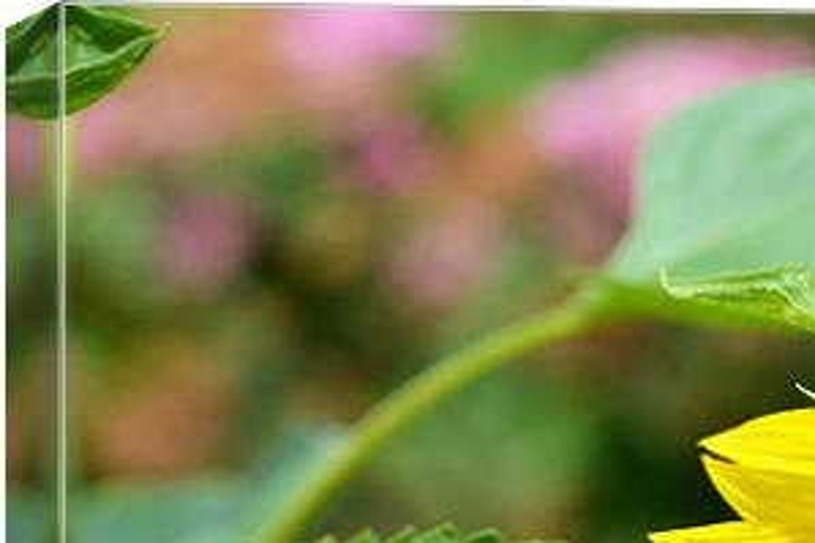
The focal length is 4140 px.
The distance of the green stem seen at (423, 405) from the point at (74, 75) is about 0.15 m.
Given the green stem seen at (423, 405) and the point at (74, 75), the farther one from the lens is the green stem seen at (423, 405).
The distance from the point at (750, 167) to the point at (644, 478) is 0.37 m.
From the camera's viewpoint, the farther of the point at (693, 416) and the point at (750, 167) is the point at (693, 416).
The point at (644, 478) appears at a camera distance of 1.32 m.
